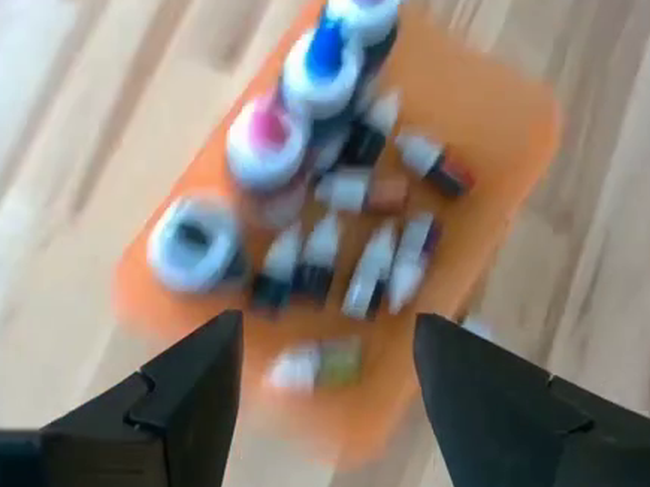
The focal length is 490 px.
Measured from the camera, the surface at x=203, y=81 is 28 centimeters away.
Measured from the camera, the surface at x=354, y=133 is 26 centimeters away.
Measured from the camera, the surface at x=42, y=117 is 26 centimeters away.
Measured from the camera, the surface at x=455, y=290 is 27 centimeters away.
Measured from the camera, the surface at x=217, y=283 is 18 centimeters away.
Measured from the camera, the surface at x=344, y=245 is 27 centimeters away.
